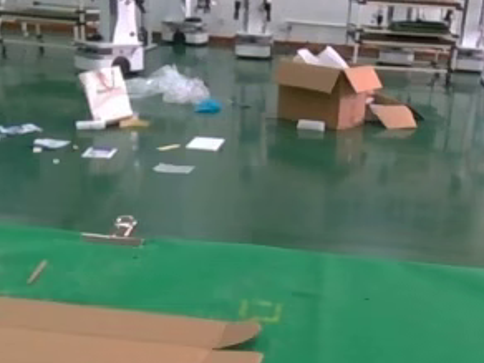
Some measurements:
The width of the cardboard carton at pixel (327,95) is 37 centimeters.
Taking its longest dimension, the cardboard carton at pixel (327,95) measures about 57 centimeters.
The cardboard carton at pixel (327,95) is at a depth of 414 centimeters.
